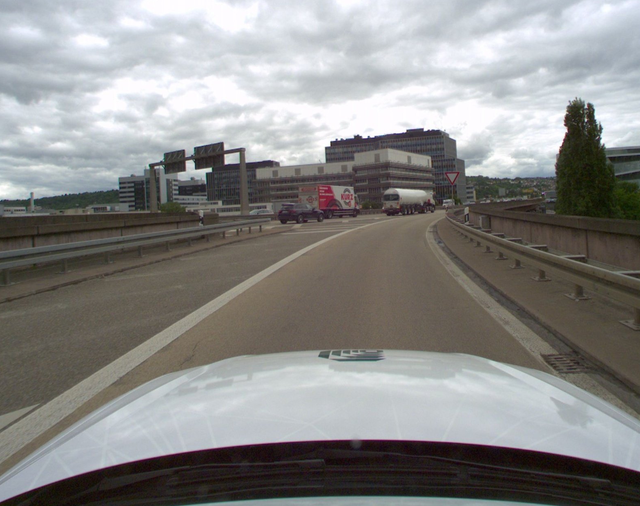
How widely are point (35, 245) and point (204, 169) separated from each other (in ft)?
112

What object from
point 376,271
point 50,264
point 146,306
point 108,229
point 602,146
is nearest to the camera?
point 146,306

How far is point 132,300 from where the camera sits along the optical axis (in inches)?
271

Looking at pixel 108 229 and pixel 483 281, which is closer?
pixel 483 281

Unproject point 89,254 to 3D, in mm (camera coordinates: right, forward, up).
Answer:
(-5125, 9283, 30)

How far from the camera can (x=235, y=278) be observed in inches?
337

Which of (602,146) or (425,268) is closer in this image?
(425,268)

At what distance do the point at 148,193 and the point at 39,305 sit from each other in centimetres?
4338

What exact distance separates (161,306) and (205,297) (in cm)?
71

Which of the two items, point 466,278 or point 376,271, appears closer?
point 466,278

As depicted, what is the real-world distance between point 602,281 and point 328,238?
1323 centimetres

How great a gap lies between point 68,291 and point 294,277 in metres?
4.12

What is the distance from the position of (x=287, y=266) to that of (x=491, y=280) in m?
4.79

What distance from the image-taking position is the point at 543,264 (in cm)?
615

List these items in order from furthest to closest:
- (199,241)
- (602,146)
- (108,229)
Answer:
(602,146)
(199,241)
(108,229)

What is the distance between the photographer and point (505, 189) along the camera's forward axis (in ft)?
243

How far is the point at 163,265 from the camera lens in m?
10.5

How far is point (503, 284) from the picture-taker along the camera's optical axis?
690cm

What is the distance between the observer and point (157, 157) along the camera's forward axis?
4478 centimetres

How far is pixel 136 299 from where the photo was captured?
271 inches

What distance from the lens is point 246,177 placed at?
38629 millimetres

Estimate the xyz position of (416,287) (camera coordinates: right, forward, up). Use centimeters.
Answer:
(177, 722, -60)

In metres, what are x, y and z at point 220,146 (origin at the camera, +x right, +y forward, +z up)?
(-10.14, 40.17, 10.76)
